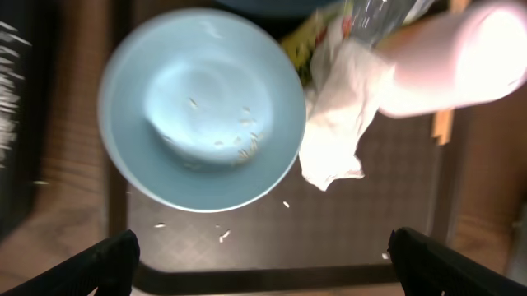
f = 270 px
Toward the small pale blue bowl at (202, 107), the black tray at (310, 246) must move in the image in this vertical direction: up.
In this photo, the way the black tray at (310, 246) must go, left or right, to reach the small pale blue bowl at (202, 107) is left.
